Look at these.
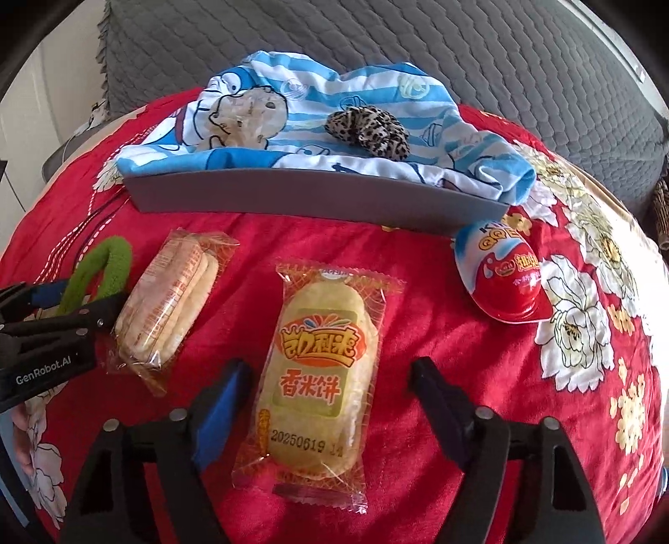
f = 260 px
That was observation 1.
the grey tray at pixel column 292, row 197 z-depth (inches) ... 6
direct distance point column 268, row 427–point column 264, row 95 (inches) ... 10
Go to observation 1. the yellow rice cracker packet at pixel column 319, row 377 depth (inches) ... 3
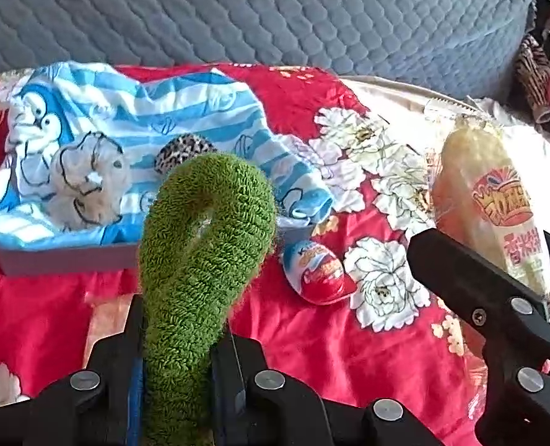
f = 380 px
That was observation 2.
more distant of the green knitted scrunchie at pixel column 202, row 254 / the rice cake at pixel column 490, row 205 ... rice cake
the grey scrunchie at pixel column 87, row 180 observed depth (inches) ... 13
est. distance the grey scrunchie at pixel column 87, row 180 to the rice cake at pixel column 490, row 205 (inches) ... 13
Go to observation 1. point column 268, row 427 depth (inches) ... 3
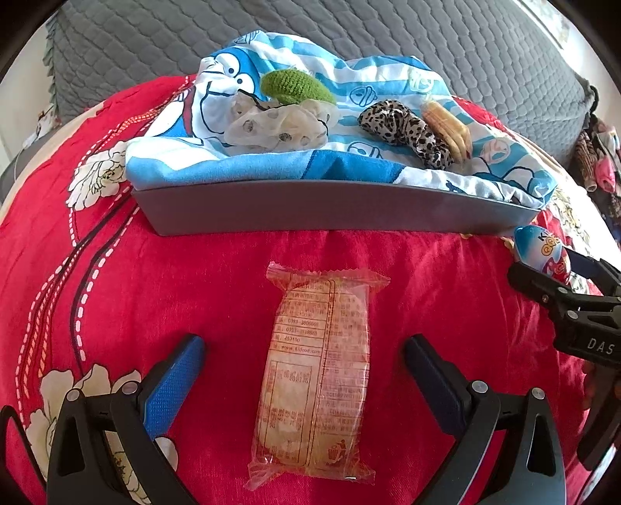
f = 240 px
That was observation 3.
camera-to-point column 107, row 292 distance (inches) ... 4
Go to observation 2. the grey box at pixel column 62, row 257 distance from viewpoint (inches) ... 11
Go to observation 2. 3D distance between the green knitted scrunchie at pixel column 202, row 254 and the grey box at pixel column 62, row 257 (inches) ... 10
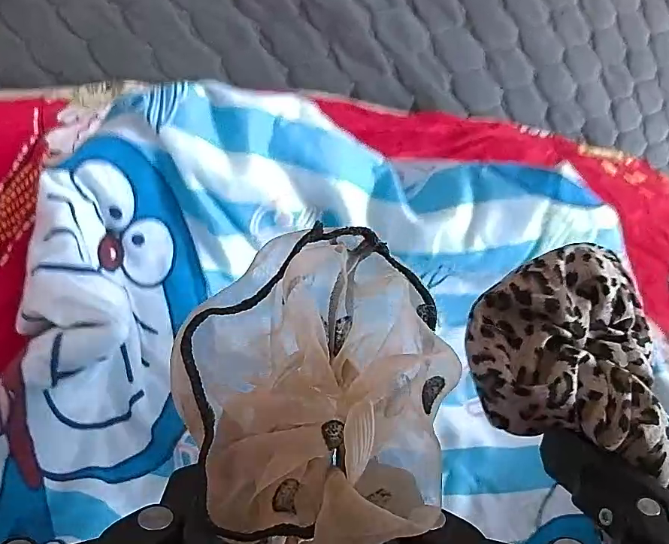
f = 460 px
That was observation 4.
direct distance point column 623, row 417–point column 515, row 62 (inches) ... 18
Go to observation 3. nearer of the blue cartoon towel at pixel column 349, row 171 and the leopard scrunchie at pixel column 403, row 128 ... blue cartoon towel
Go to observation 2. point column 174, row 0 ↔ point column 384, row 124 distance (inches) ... 17
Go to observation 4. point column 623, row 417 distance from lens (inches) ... 4
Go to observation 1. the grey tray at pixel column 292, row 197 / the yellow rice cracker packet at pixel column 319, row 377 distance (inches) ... 5
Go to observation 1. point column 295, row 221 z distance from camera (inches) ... 6
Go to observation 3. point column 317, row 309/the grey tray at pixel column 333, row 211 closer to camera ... point column 317, row 309
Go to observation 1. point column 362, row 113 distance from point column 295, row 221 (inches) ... 5
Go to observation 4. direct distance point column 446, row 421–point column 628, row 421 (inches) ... 4
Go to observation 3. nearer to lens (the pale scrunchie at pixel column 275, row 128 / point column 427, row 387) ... point column 427, row 387
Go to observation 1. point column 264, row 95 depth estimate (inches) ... 7
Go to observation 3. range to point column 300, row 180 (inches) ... 4
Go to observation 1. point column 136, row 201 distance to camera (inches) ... 6
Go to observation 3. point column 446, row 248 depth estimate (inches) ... 5
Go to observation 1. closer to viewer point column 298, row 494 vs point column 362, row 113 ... point column 298, row 494
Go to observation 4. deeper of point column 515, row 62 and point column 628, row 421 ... point column 515, row 62
